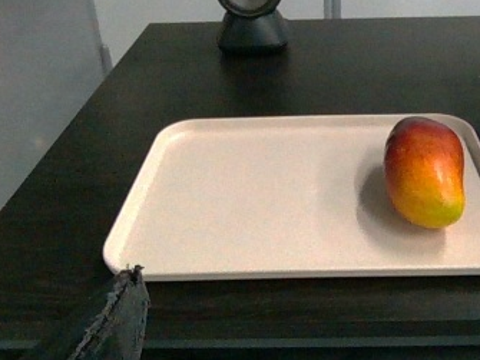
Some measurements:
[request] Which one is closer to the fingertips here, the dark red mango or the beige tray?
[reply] The dark red mango.
